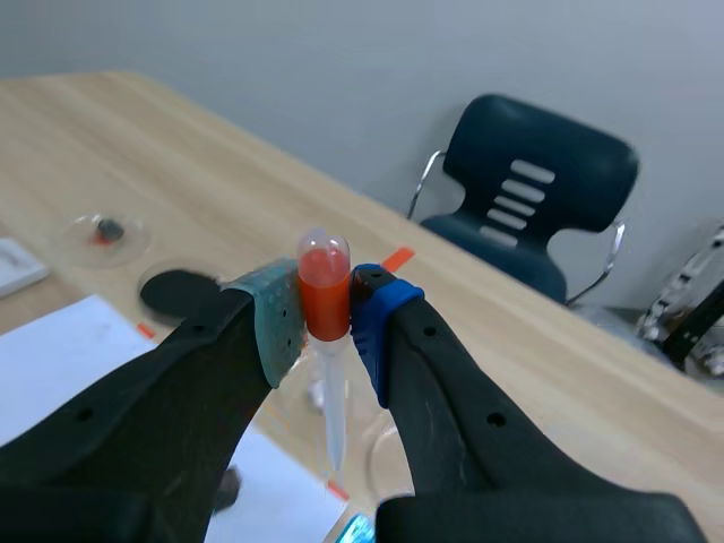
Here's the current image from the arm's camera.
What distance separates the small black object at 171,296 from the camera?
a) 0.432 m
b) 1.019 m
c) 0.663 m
a) 0.432 m
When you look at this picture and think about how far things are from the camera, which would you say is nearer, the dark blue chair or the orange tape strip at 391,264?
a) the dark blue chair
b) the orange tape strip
b) the orange tape strip
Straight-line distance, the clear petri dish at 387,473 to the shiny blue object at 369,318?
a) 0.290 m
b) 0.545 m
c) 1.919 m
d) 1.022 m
a) 0.290 m
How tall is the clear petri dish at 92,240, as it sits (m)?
0.016 m
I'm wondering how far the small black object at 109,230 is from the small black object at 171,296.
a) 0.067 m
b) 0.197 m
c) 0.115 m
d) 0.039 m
c) 0.115 m
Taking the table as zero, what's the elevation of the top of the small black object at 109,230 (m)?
0.016 m
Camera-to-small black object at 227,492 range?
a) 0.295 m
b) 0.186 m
a) 0.295 m
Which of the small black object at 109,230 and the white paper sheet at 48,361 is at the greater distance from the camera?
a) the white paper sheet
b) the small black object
b) the small black object
